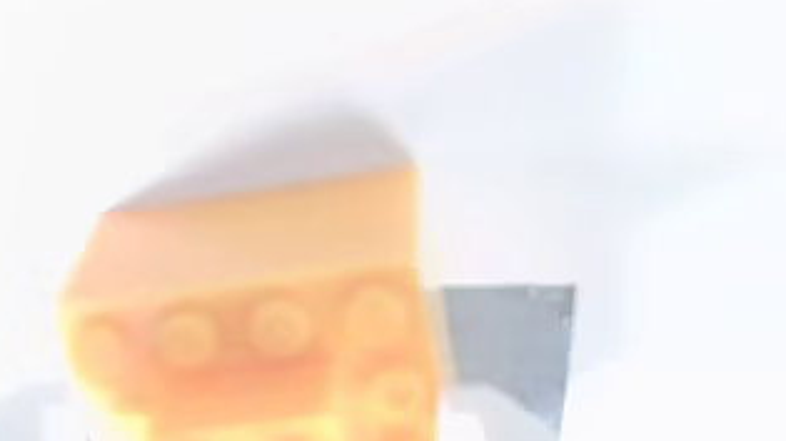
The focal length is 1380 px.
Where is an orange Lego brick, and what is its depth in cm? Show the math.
Location: (248, 335)
Edges: (92, 409), (438, 359)
Span in the image = √((438 − 92)² + (409 − 359)²) = 350 px
Actual span ≈ 2.9 cm
Depth = focal length × actual span / span in the image = 1380 × 2.9 / 350 = 11.4 cm
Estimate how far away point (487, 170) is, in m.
0.130
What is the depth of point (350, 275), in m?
0.110
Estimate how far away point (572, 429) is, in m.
0.141
